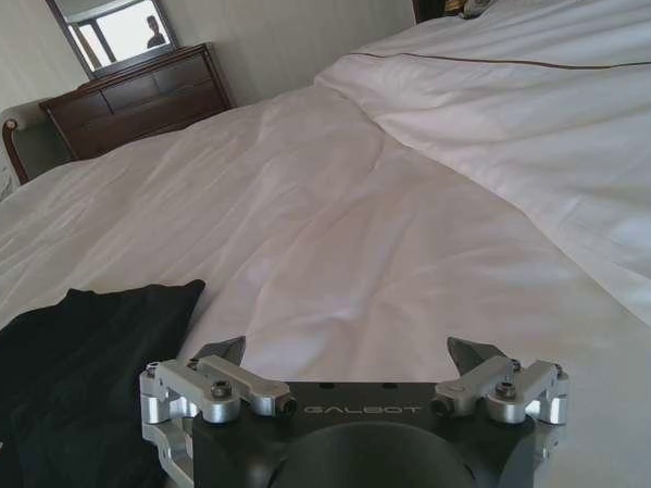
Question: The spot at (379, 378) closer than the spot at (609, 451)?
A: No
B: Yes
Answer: A

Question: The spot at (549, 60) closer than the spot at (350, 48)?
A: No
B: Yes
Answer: B

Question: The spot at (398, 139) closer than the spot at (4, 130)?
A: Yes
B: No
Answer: A

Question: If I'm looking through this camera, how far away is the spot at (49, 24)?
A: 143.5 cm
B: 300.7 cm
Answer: B

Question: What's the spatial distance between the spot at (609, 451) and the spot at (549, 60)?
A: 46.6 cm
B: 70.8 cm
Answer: A

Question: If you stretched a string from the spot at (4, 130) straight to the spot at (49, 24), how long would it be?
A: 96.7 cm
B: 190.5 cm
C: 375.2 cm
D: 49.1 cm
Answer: A

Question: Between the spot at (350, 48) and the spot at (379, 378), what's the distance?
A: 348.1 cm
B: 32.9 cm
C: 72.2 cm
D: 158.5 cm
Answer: A

